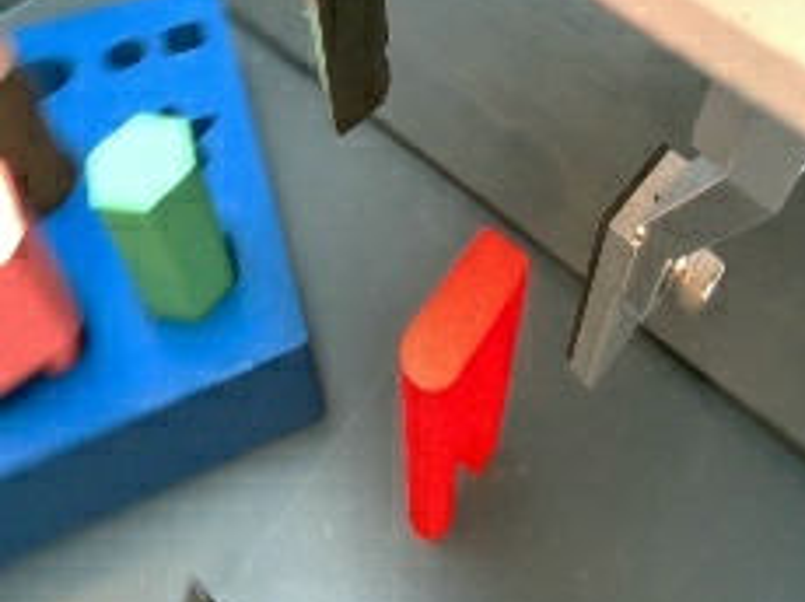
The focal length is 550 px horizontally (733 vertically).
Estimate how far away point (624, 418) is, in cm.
27.1
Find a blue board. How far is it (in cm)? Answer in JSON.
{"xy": [148, 407], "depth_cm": 21.3}
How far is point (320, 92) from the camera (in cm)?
37.8
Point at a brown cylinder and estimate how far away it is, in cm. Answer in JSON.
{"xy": [43, 176], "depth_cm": 24.8}
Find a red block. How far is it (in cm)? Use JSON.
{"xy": [456, 358], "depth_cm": 16.6}
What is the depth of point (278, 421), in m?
0.254
